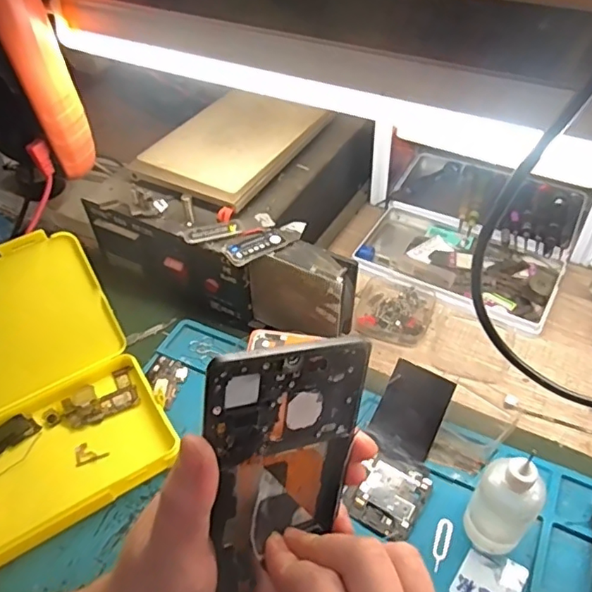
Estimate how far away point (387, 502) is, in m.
0.355
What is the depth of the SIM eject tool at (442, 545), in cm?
33.6
